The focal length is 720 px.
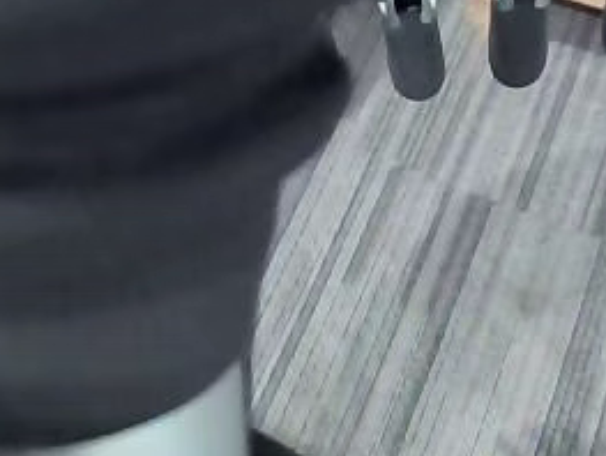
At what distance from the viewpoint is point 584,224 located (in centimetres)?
70.5

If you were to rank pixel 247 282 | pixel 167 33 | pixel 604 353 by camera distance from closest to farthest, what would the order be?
pixel 167 33, pixel 247 282, pixel 604 353

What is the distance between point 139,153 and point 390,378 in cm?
63.9

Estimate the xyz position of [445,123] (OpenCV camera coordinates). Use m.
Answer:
(0.153, -0.112, 0.758)

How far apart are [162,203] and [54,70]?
19mm

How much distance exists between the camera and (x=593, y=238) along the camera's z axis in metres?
0.700

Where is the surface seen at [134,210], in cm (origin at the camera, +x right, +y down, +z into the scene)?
(-1.7, -0.2, 7.8)

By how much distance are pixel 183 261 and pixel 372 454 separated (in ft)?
2.036

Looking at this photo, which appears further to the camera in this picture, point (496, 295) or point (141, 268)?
point (496, 295)

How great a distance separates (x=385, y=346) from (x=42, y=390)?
0.613 meters

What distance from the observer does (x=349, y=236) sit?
0.734m

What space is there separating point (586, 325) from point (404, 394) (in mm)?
184

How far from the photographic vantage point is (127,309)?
0.090 meters

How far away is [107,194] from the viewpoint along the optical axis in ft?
0.249

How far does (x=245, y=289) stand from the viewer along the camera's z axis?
0.344 ft

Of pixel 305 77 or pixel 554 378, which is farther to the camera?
pixel 554 378

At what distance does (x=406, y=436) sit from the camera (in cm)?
67.0

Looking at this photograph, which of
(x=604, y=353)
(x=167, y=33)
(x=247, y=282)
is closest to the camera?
(x=167, y=33)

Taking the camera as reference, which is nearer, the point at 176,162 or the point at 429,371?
the point at 176,162

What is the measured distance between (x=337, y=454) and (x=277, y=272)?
7.04 inches

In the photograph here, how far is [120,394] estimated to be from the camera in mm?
107

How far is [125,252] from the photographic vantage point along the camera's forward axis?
8.1cm

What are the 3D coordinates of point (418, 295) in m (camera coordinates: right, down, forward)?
(0.113, 0.066, 0.708)
